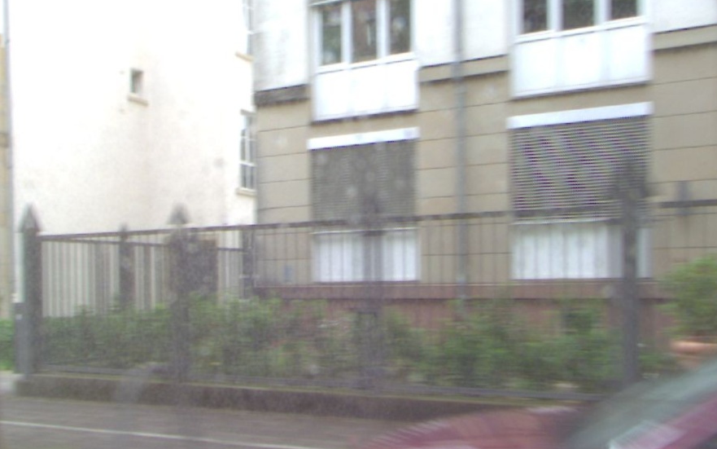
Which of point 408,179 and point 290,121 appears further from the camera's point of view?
point 290,121

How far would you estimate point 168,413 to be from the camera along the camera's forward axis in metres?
8.41

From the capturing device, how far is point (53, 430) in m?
7.63

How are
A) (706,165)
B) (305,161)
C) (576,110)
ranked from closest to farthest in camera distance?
(706,165), (576,110), (305,161)

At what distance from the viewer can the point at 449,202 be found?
1410 cm

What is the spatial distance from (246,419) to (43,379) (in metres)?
3.35

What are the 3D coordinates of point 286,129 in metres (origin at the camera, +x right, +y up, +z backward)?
(-1.44, 1.76, -15.54)

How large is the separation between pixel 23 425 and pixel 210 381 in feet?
7.61

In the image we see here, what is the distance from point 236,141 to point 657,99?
13609 mm

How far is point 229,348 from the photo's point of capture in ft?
30.8

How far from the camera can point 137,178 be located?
23573mm

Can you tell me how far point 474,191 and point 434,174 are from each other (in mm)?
791

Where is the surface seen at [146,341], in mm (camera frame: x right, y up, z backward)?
(-2620, -1379, -9547)

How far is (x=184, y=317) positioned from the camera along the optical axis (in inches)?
365

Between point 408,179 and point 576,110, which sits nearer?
point 576,110

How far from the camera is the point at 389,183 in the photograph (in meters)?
14.6

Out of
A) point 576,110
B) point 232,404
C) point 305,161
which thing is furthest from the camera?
point 305,161

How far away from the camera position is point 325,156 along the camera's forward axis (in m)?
15.2

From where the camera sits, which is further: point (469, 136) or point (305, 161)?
point (305, 161)

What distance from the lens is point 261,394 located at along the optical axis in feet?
28.2

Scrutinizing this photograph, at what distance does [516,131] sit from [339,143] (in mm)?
3215

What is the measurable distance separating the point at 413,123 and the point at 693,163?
178 inches

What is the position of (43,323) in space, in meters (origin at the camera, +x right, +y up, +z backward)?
(-4.18, -1.25, -10.20)
